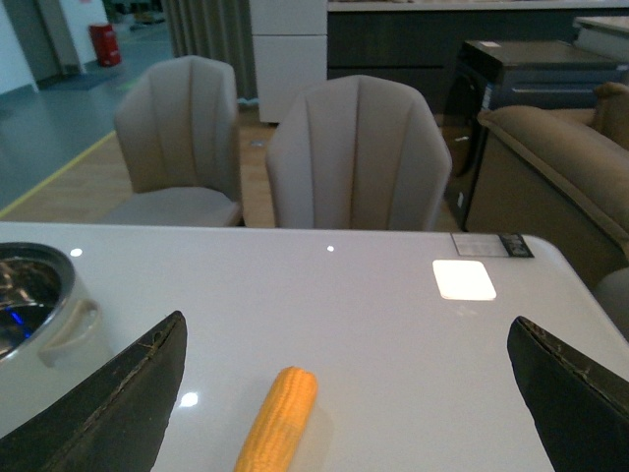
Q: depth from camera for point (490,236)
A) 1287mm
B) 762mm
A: B) 762mm
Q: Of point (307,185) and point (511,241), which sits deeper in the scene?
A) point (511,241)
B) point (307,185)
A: B) point (307,185)
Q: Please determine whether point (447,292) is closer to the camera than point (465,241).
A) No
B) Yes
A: B) Yes
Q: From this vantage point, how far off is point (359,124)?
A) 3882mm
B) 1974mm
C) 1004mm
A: C) 1004mm
